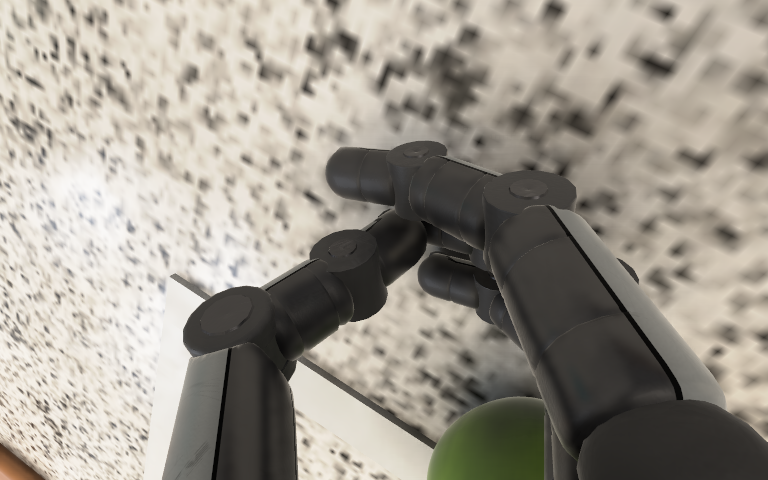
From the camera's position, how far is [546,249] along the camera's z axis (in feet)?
0.202

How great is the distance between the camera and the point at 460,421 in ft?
0.458

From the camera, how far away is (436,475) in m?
0.130

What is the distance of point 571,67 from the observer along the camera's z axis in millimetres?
111

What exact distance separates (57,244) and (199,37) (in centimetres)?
17.9

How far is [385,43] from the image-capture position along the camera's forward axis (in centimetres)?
12.8

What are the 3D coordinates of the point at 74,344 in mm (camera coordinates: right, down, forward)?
(-224, 75, 281)

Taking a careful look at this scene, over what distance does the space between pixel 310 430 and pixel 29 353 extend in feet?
0.869

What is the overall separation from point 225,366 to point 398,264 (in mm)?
53

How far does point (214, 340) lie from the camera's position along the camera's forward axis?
0.086 meters

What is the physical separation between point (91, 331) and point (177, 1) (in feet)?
0.745

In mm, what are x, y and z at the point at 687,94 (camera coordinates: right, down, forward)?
(81, -39, 104)

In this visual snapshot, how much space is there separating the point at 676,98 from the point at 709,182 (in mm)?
26

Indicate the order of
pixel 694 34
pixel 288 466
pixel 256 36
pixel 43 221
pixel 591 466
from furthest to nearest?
pixel 43 221, pixel 256 36, pixel 694 34, pixel 288 466, pixel 591 466

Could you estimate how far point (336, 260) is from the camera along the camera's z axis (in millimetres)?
105

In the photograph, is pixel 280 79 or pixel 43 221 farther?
pixel 43 221

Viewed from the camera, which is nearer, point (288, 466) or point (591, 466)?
point (591, 466)

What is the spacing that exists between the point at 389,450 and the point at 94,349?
223 millimetres

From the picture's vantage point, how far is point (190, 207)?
18.8cm

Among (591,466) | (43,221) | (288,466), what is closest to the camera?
(591,466)

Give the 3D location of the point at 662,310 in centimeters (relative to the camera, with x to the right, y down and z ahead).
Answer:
(9.0, 2.3, 12.6)

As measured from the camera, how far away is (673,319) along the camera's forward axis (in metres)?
0.126
